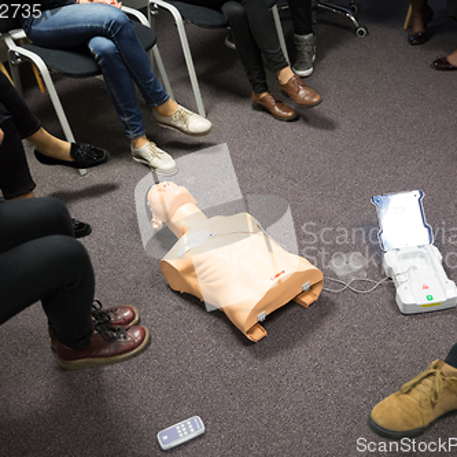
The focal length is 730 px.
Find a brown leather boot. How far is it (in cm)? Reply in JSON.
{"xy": [104, 346], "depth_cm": 199.0}
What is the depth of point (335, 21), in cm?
348.9
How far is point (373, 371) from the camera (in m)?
1.95
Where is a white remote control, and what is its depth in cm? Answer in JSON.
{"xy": [180, 432], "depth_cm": 183.7}
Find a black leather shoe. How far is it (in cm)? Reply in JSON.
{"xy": [78, 157], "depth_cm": 253.2}
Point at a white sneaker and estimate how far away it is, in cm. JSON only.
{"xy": [185, 122], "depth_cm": 272.1}
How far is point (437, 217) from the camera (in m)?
2.38
